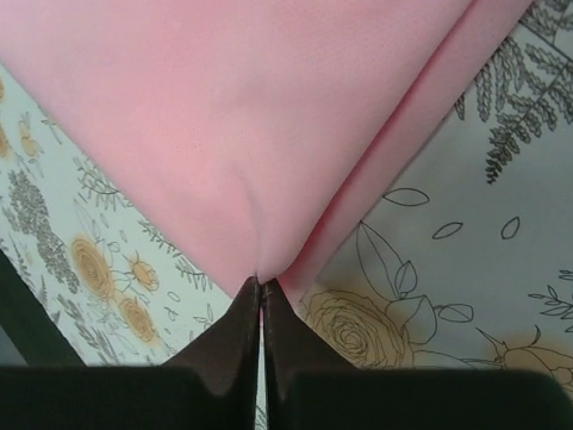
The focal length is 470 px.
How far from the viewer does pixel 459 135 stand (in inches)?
4.34

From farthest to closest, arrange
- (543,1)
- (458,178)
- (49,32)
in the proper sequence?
1. (49,32)
2. (458,178)
3. (543,1)

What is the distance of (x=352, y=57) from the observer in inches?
4.30

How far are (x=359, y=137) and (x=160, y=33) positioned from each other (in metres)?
0.07

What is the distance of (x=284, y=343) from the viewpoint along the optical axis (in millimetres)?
91

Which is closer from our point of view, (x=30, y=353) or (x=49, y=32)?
(x=49, y=32)

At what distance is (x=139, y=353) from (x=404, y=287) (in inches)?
7.29

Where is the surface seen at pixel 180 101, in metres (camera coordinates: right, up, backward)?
(-0.033, 0.035, -0.146)

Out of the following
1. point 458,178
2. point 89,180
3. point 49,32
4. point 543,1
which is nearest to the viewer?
point 543,1

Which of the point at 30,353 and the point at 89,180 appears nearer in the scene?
the point at 89,180

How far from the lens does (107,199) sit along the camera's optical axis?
0.22 metres

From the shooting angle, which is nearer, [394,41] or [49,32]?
[394,41]

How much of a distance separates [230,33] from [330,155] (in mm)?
44

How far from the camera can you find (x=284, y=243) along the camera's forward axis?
0.14 meters

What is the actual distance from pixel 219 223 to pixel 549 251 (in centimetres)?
9.2

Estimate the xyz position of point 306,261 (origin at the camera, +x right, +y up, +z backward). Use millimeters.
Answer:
(6, -15, -147)

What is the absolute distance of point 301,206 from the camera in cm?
13.0

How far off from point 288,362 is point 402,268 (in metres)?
0.06

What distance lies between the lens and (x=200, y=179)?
0.15 metres

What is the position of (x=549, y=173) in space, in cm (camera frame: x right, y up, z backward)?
(5.6, 0.9, -10.1)

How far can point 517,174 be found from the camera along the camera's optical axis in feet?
0.35

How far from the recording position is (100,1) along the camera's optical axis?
15.4 centimetres

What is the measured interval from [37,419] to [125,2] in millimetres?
147
